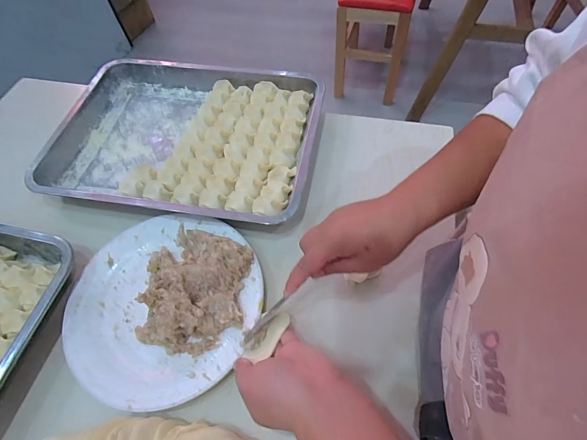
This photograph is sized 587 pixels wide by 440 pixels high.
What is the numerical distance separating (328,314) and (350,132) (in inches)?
11.05

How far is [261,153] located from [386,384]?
331 mm

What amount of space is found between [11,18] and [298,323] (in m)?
1.895

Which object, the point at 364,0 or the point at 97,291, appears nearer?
the point at 97,291

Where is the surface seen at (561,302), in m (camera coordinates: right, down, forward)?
(0.098, 0.030, 0.122)

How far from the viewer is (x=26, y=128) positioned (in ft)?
2.040

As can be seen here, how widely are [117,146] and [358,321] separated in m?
0.463

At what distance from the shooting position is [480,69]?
1.621 metres

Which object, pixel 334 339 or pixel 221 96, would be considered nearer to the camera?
pixel 334 339

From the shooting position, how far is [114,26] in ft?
5.681

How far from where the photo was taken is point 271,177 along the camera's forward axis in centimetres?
46.1

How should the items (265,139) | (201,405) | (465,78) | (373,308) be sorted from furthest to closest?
(465,78) → (265,139) → (373,308) → (201,405)

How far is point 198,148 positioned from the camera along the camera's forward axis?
494 millimetres

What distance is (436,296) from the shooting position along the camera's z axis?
325 mm

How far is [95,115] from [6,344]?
36.9cm

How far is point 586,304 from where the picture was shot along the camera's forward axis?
0.379 feet

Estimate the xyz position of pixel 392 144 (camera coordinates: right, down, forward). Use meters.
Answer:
(0.150, -0.114, 0.505)

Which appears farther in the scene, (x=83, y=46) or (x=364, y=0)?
(x=83, y=46)

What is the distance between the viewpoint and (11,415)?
35.2cm

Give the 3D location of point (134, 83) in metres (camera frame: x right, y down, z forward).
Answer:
(-0.290, -0.249, 0.608)

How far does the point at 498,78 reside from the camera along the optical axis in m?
1.675

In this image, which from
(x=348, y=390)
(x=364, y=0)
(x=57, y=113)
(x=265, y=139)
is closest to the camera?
(x=348, y=390)

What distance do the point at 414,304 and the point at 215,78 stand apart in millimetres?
474
